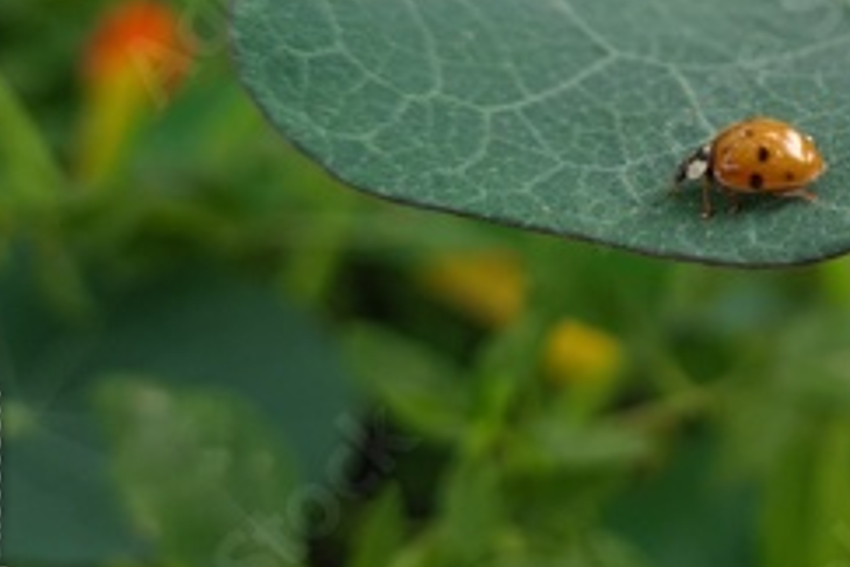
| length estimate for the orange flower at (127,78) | 1.4 centimeters. |
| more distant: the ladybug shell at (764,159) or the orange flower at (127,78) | The orange flower. |
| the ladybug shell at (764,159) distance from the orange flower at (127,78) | 8.6 centimeters. |
